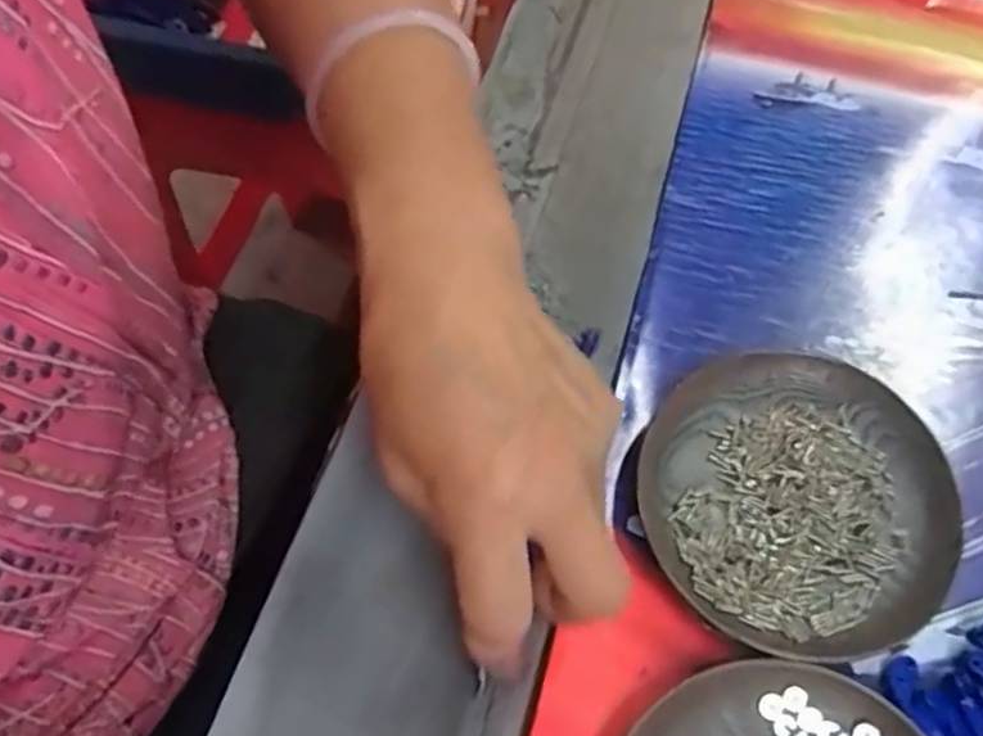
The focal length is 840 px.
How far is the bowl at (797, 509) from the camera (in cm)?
31.0
